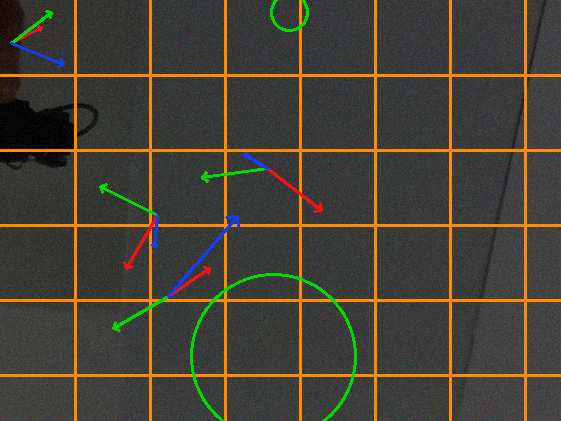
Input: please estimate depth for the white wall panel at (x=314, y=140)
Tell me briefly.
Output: Close to 90.3 centimetres.
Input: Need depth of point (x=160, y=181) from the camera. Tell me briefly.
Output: It's about 92.0 centimetres away.
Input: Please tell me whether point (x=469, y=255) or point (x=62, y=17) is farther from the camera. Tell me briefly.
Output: It would be point (x=62, y=17).
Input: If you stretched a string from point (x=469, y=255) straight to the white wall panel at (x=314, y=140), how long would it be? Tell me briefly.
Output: Estimated: 21.1 centimetres.
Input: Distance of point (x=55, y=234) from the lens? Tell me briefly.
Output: That's 201.8 centimetres.
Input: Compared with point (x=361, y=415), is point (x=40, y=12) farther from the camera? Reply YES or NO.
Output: YES
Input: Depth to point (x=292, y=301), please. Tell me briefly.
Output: That's 96.7 centimetres.
